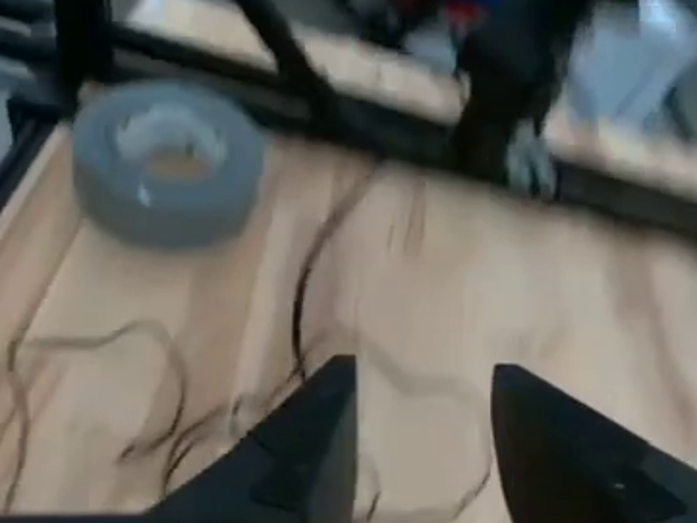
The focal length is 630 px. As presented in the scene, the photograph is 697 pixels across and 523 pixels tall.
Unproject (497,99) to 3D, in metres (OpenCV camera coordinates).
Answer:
(0.128, -0.138, 0.532)

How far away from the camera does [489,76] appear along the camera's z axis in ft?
1.71

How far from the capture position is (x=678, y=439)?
1.542 ft

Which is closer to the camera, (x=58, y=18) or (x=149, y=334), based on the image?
(x=149, y=334)

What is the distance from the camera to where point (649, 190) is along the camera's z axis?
2.146ft

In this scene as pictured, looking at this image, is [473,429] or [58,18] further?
[58,18]

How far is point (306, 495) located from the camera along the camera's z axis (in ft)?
0.20

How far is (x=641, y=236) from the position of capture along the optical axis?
2.049ft

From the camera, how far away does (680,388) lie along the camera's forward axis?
1.655 feet

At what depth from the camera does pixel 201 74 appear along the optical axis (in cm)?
58.5

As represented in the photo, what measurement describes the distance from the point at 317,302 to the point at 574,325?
0.729 ft

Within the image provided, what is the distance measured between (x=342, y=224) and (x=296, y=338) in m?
0.12

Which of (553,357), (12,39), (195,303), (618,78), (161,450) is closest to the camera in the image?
(161,450)

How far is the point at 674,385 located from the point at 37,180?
1.736ft

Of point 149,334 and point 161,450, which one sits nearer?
point 161,450

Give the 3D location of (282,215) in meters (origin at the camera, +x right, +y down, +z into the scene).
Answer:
(-0.053, -0.038, 0.515)

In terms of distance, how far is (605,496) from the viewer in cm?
6.4

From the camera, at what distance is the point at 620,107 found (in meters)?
1.72

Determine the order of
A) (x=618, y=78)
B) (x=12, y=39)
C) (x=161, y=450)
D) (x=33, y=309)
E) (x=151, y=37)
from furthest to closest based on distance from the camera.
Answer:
1. (x=618, y=78)
2. (x=151, y=37)
3. (x=12, y=39)
4. (x=33, y=309)
5. (x=161, y=450)

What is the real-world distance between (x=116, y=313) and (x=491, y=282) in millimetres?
296

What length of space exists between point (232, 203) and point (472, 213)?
0.23m

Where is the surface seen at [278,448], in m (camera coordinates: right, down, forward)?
(-0.008, 0.021, 0.070)

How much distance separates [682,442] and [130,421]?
40.4cm
